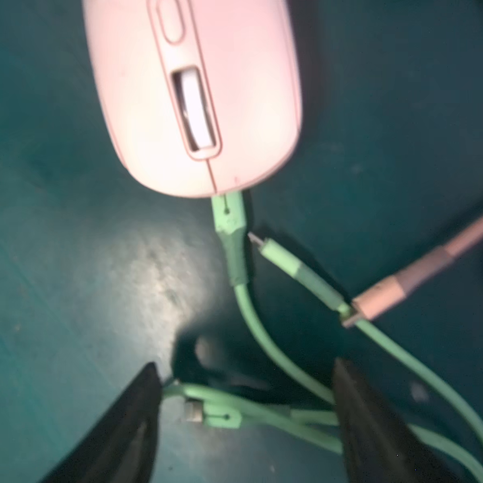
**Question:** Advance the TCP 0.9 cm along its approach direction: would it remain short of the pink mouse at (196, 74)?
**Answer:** yes

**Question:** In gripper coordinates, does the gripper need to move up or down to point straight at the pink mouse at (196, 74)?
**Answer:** up

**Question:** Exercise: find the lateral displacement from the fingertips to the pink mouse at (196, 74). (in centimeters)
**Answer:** left: 1.3 cm

